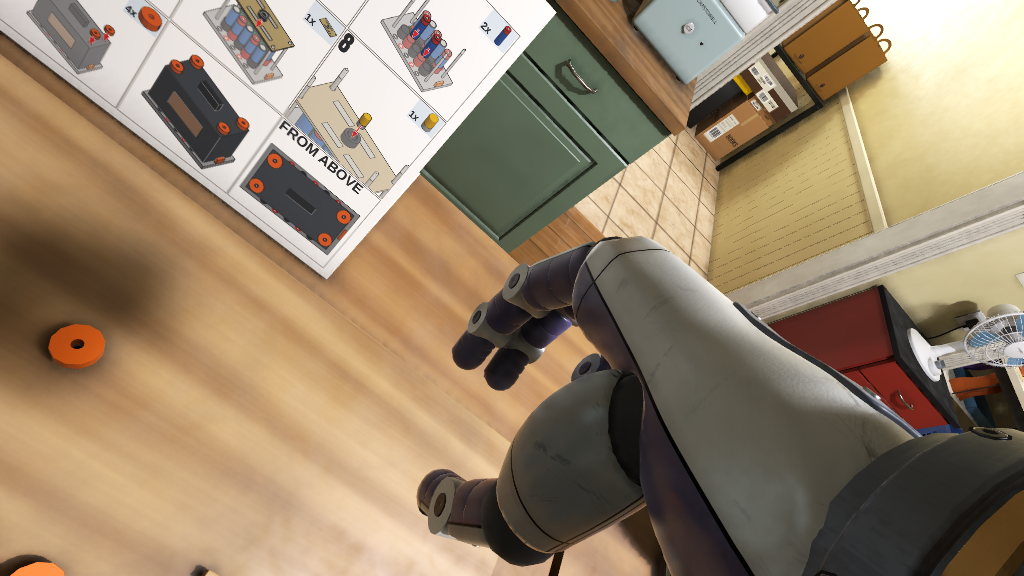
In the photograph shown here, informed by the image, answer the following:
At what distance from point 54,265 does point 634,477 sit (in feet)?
1.348

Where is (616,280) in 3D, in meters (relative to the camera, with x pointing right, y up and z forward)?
(0.026, 0.002, 0.120)

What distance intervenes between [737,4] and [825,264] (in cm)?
135.3

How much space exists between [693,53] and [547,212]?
578 millimetres

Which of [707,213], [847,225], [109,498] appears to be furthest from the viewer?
[707,213]

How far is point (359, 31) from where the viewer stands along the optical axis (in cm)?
37.4

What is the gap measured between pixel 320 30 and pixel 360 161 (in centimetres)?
10.0

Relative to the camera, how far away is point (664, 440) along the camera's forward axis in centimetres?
8.2

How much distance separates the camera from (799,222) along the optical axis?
2542 millimetres

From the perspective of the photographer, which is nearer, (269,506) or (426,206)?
(269,506)

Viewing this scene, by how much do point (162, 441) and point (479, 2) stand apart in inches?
15.13

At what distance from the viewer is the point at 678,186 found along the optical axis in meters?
3.108

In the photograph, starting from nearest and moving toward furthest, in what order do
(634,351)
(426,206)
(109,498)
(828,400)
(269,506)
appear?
(828,400)
(634,351)
(109,498)
(269,506)
(426,206)

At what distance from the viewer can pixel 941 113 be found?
2306mm

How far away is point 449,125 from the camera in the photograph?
0.401m

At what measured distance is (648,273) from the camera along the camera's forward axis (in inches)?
4.58

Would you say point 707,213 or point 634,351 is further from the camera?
point 707,213

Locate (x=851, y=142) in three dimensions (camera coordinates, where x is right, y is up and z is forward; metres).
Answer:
(1.845, 0.791, 2.644)

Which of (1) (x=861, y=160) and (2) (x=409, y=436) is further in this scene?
(1) (x=861, y=160)

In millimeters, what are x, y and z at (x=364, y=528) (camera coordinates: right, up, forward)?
(-116, -189, 383)

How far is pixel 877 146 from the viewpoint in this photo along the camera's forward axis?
2.497m

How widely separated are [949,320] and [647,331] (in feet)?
8.406

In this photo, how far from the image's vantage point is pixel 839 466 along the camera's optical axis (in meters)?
0.066
